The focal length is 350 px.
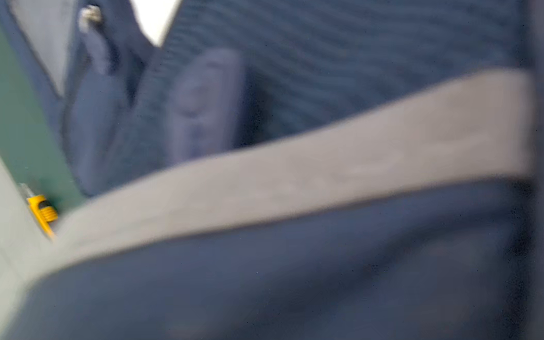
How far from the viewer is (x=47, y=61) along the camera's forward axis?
0.790 ft

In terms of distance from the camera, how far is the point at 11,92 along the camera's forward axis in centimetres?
50.8

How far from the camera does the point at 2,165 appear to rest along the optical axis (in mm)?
637

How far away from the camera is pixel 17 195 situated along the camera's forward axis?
0.64 m

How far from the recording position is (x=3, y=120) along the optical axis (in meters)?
0.56
